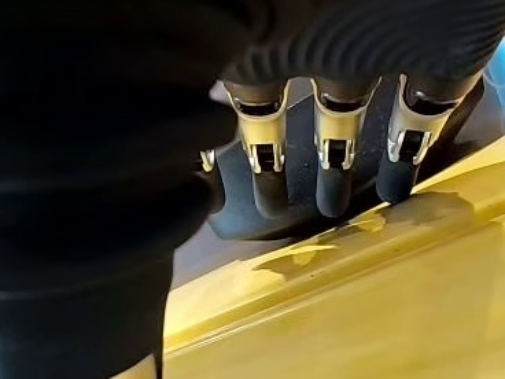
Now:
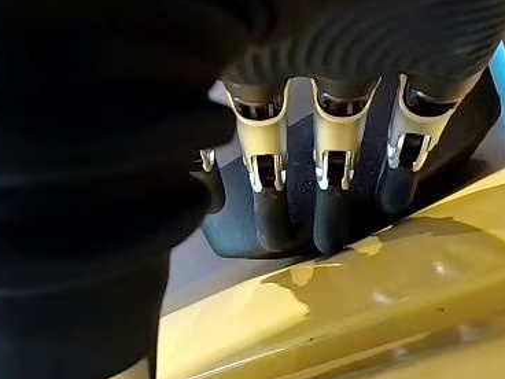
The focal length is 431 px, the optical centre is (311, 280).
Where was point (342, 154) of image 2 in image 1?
[342, 142]
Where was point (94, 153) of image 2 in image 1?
on the gripper
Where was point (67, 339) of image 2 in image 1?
on the gripper
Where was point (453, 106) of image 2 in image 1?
on the gripper
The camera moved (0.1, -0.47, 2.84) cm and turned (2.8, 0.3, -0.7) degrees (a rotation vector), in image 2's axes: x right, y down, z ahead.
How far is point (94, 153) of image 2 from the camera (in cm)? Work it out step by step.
Match in image 1: it moves with the camera, so can't triangulate
Depth by eye ~ 4.9 cm
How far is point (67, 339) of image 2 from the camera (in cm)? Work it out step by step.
Match in image 1: it moves with the camera, so can't triangulate
Depth by eye ~ 6.0 cm
